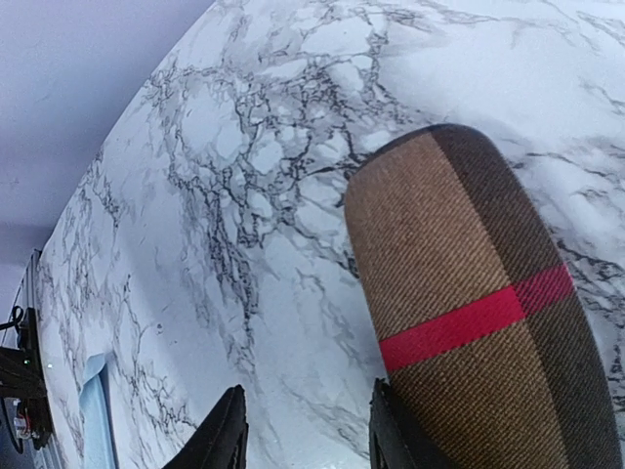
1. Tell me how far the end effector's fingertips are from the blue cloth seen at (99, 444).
21.8 cm
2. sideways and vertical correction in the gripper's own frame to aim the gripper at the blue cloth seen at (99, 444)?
16.0 cm to the left and 14.3 cm down
